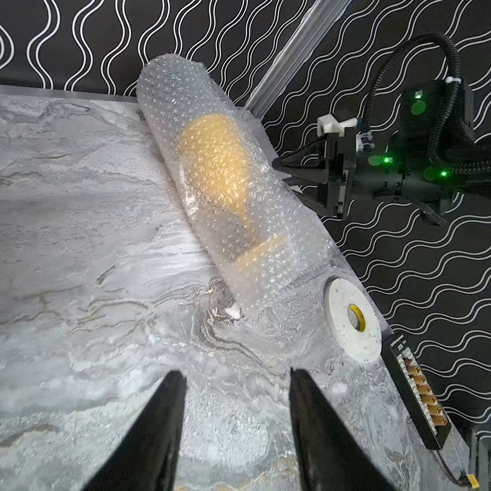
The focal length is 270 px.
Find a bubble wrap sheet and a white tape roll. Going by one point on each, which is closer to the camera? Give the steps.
Bubble wrap sheet: at (219, 166), depth ≈ 34.4 cm
White tape roll: at (350, 314), depth ≈ 45.9 cm
Comparison: 34.4 < 45.9
Closer to the camera: bubble wrap sheet
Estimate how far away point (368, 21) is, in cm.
47.2
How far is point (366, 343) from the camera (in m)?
0.43
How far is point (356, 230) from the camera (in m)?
0.57
